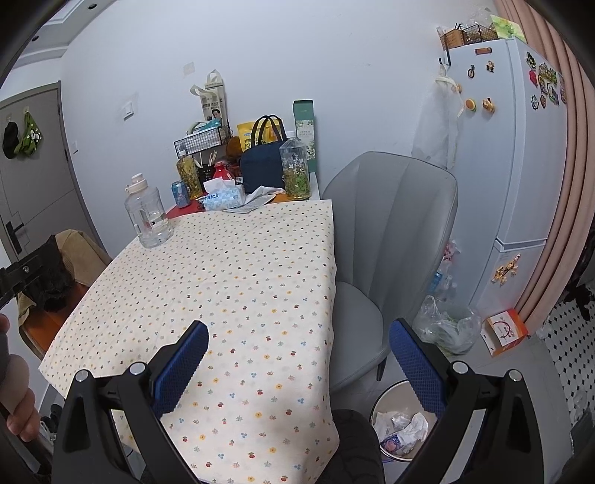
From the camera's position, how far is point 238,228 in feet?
2.05

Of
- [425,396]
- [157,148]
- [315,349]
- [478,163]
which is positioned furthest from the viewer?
[157,148]

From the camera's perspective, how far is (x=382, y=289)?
0.68 metres

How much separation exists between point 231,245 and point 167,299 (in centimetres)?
20.8

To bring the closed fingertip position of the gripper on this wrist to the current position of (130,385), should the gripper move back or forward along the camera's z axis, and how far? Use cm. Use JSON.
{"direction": "back", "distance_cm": 7.7}

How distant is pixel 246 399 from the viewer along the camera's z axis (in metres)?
0.24

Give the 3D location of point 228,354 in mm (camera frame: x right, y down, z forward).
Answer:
(-100, 146, 302)

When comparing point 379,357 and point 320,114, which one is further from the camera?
point 320,114

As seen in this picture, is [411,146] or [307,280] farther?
[411,146]

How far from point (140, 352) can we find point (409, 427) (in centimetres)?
78.5

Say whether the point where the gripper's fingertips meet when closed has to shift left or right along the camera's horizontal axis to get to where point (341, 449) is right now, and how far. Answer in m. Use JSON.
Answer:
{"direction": "right", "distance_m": 0.075}

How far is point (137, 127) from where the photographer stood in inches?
37.87

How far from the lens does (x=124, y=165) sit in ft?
3.61

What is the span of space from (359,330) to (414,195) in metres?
0.42

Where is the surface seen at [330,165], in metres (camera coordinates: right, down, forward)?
(0.166, -0.453, 1.088)

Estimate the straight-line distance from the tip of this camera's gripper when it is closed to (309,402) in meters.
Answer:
0.18

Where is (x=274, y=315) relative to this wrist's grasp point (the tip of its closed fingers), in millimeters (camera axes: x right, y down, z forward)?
(-38, 61, 230)

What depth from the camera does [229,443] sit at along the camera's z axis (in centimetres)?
19.2

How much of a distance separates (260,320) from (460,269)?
1.11 m

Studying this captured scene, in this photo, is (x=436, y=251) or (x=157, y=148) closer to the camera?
(x=436, y=251)

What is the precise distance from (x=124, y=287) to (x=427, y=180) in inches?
32.24

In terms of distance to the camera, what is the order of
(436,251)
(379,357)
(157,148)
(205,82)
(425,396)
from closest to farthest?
(425,396) → (436,251) → (379,357) → (205,82) → (157,148)

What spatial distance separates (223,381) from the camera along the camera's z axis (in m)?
0.27

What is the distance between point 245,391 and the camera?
0.25 m

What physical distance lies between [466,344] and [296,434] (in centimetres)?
96.7

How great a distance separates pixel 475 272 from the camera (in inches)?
33.66

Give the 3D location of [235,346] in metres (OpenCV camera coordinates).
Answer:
(-0.093, 0.136, 0.314)
